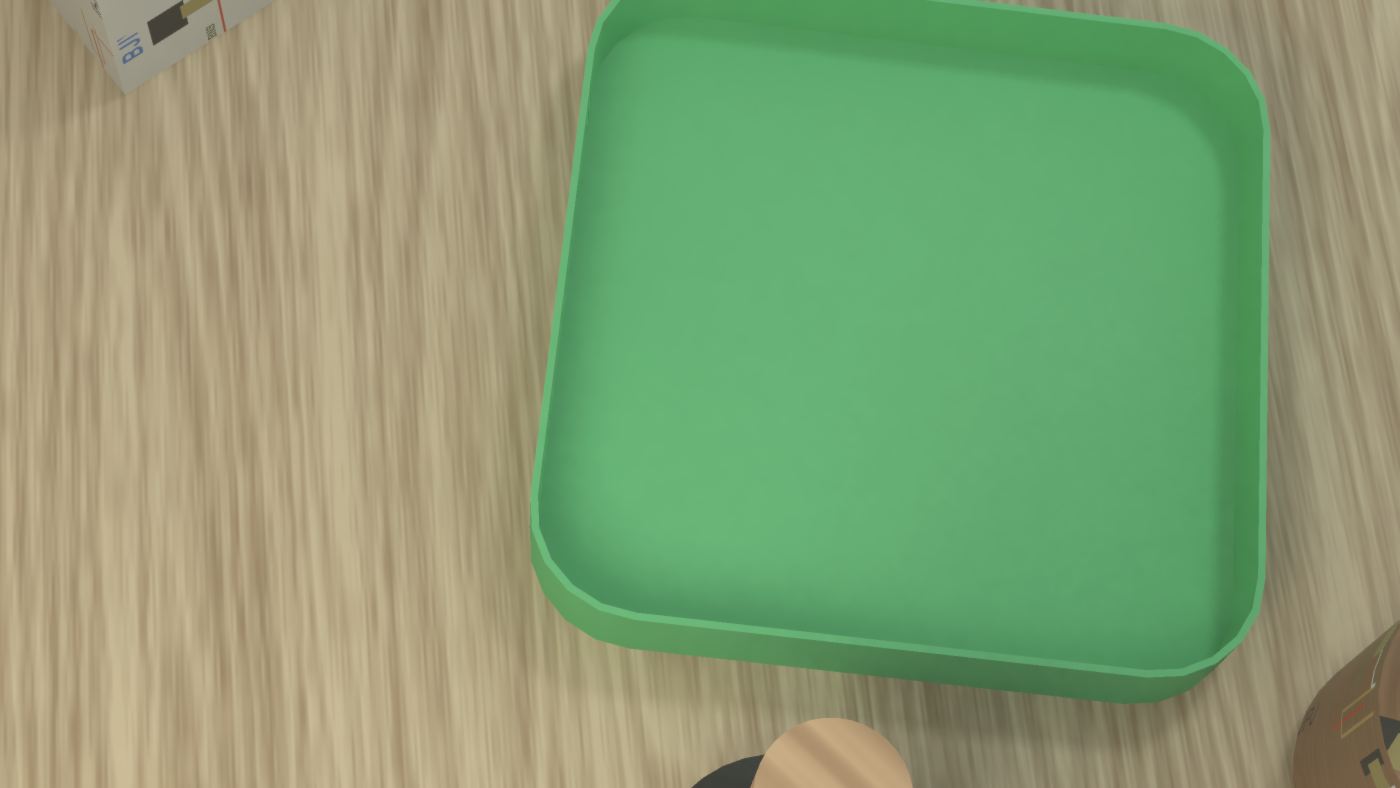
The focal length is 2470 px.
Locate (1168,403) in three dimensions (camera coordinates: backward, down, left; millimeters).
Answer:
(-743, 3, -141)

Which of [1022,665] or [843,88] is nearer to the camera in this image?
[1022,665]

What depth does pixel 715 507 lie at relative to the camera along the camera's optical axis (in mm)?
720

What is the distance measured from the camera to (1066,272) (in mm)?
756

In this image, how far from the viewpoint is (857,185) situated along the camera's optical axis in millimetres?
762

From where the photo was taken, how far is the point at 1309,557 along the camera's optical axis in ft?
2.398

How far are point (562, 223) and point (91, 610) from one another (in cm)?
18.1

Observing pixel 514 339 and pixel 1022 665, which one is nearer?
pixel 1022 665

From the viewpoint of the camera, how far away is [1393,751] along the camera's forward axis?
0.625 metres

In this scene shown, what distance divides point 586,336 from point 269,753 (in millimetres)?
154

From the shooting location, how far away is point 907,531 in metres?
0.722

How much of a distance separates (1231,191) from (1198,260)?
0.089 feet

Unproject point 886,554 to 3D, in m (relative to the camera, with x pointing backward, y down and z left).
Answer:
(-0.719, 0.047, -0.054)

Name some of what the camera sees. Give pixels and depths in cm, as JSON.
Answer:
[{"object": "tray", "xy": [911, 345], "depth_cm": 74.4}]

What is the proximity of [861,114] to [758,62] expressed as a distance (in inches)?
1.44

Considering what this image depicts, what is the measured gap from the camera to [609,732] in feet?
2.286

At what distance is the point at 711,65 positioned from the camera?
2.539 feet
